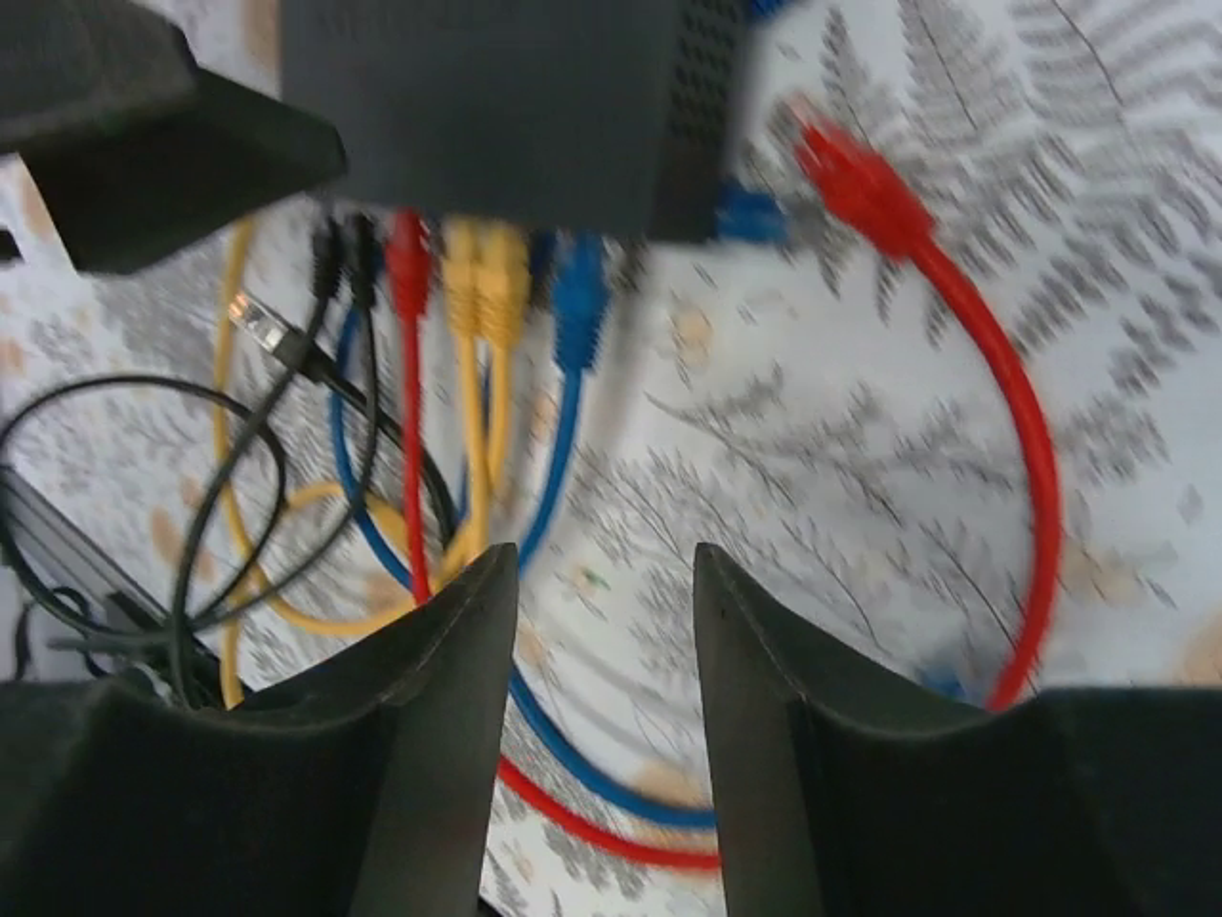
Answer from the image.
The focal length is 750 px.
**The red plug at (x=863, y=190): how long?**
roughly 3.8 cm

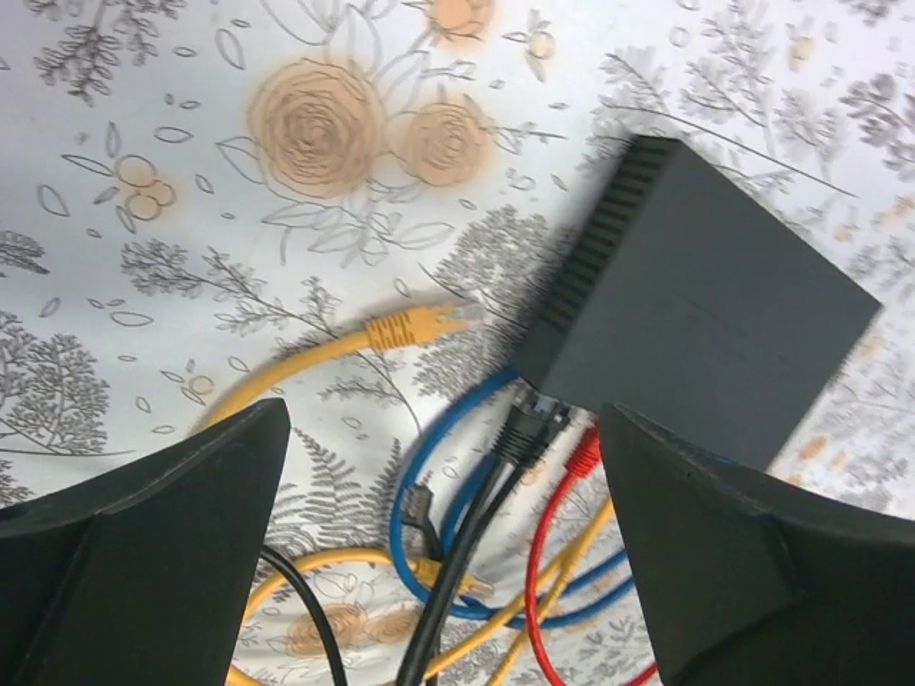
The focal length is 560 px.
**The yellow plug at (x=418, y=325): how long?**
roughly 4.4 cm

